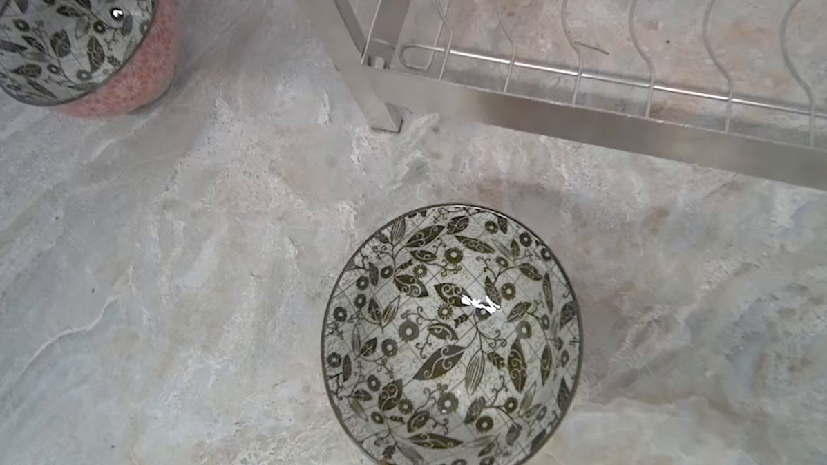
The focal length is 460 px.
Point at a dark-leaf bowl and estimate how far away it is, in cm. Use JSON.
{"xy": [450, 343], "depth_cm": 25.9}
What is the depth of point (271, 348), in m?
0.28
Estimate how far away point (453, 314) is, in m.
0.26
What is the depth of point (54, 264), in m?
0.31
